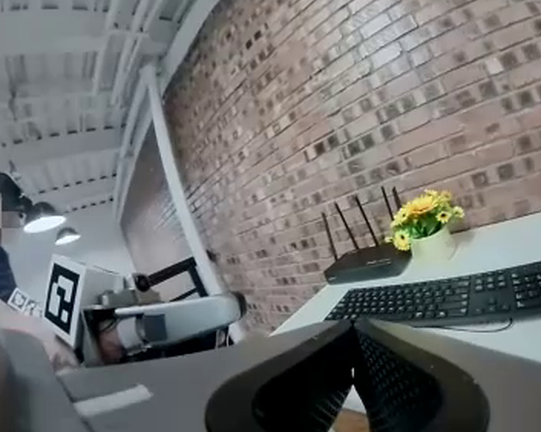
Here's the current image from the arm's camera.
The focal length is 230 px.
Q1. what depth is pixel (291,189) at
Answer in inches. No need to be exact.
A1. 42 inches

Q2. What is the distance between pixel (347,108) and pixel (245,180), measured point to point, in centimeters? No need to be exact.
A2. 72 centimeters

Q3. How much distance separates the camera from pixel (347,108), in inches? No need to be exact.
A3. 30 inches

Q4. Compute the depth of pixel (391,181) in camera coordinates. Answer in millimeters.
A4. 696 millimeters

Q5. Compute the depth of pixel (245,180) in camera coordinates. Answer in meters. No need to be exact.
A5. 1.31 meters

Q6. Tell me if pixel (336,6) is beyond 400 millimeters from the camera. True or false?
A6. true

